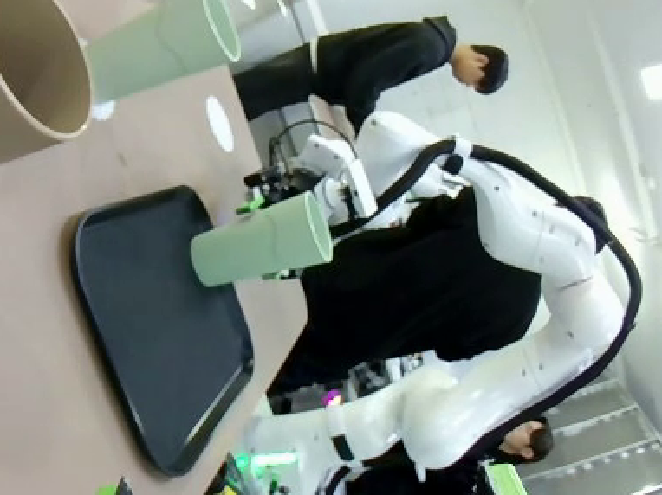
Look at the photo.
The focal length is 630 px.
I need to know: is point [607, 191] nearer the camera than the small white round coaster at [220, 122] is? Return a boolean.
False
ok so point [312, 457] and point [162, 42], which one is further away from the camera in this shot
Point [312, 457].
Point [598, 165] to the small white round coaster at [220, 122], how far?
Approximately 4.214 metres.
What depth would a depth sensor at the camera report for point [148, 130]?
Approximately 0.741 metres.
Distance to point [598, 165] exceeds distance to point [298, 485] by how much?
Approximately 3.488 metres.
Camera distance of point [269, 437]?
Approximately 1.100 metres.
